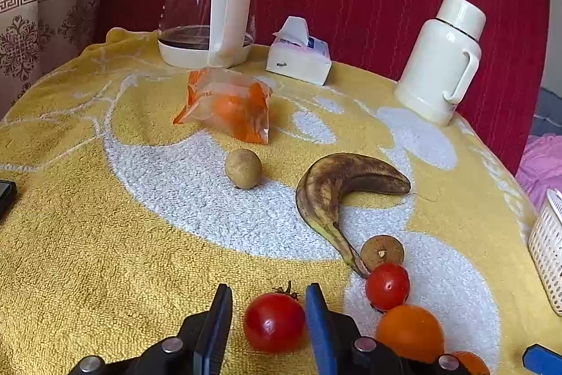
Query: I need the width of the small round brown fruit located at <242, 162>. In cm, please. Roughly is fine. Reply in plain English.
Result: Somewhere near 3 cm.
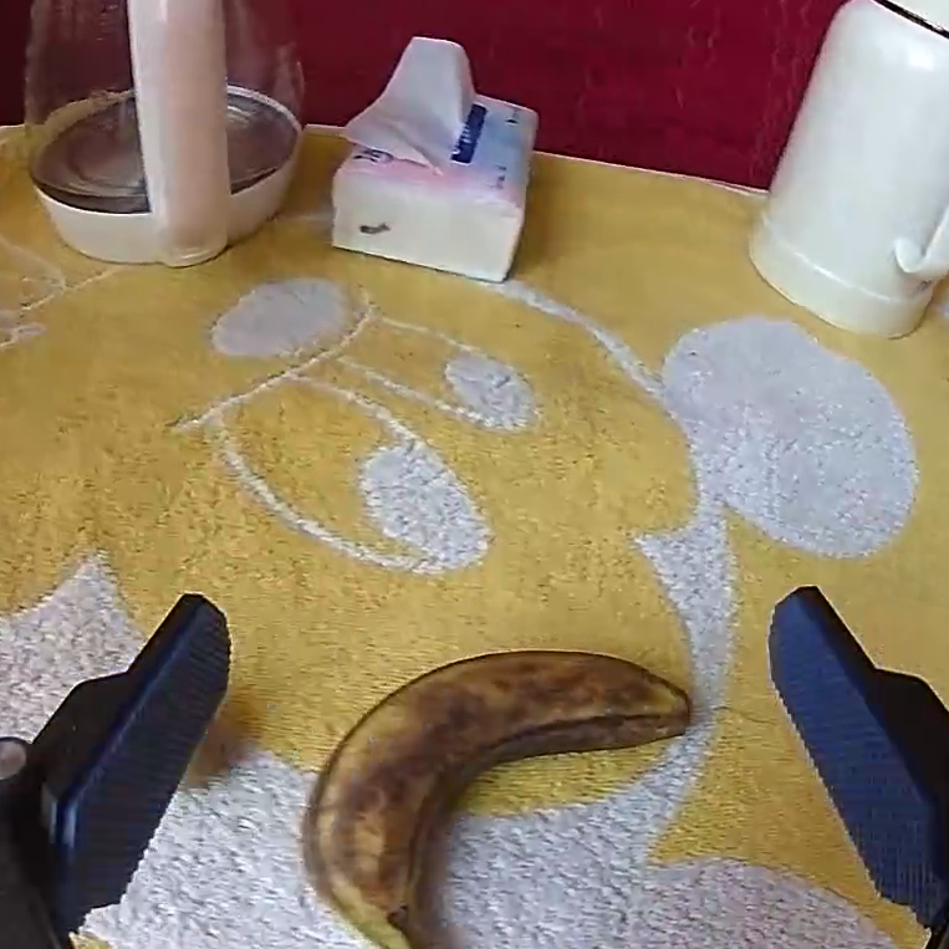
Query: I need the width of the tissue pack. In cm, please. Roughly is fine. Reply in plain English.
Result: Somewhere near 9 cm.
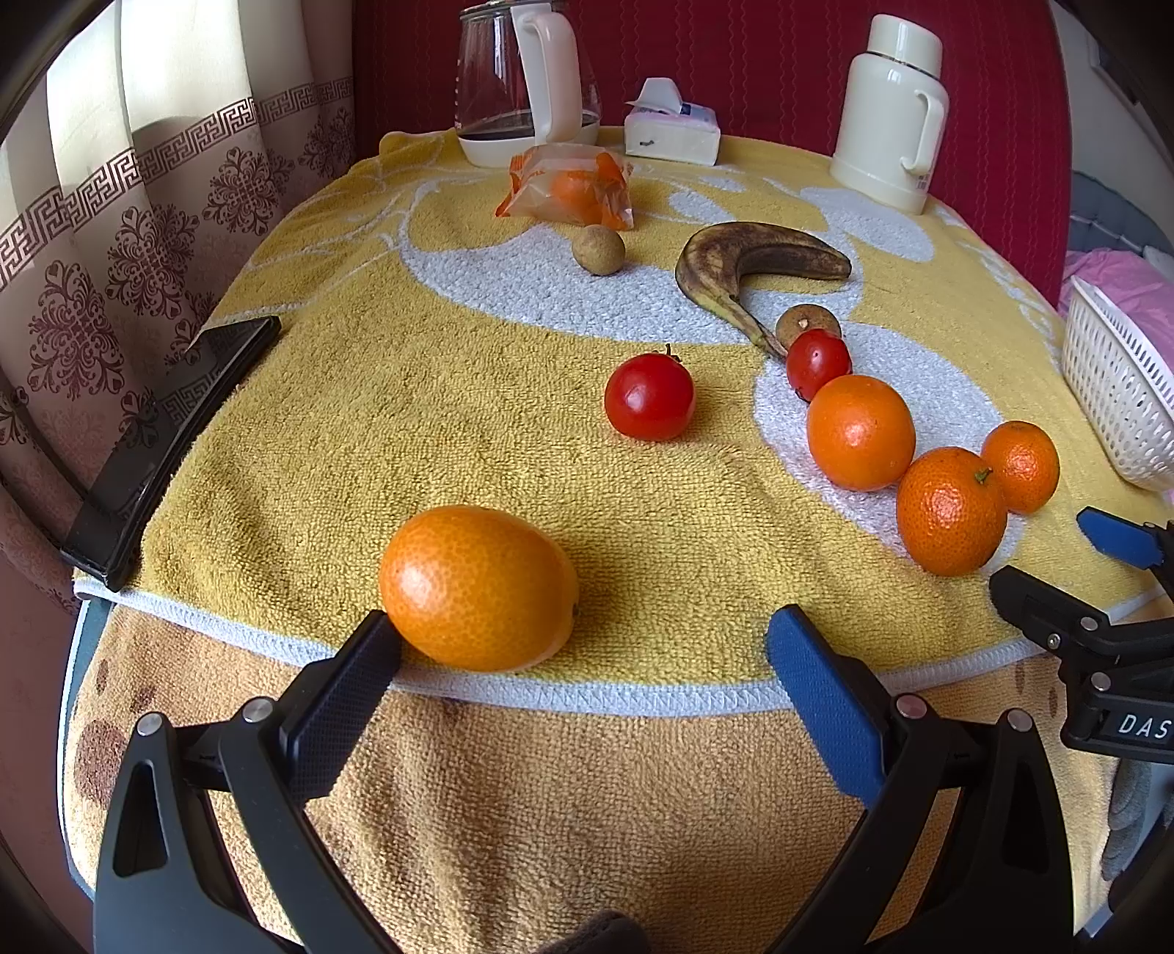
Query: I need the width of the tomato located at <650, 398>. In cm, please. Roughly is fine. Reply in plain English.
Result: Somewhere near 3 cm.
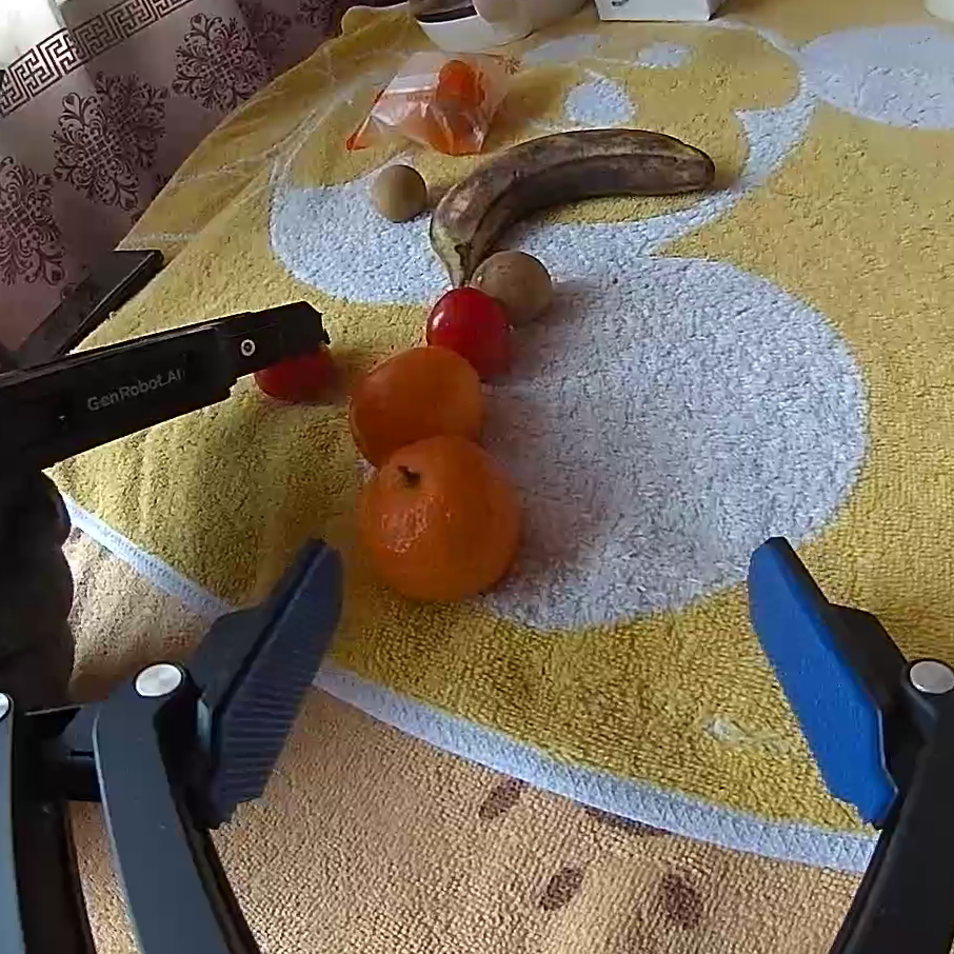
Query: I need the width of the smaller orange located at <438, 515>. In cm, please. Roughly is fine. Reply in plain English.
Result: Somewhere near 4 cm.
